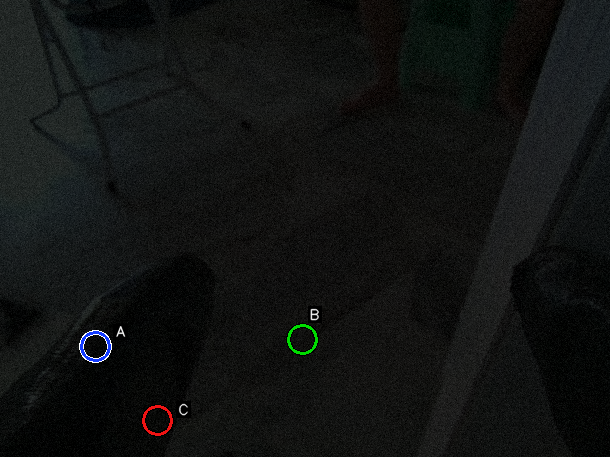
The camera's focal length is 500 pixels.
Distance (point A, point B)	41 in
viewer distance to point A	3 in
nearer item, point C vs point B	point C
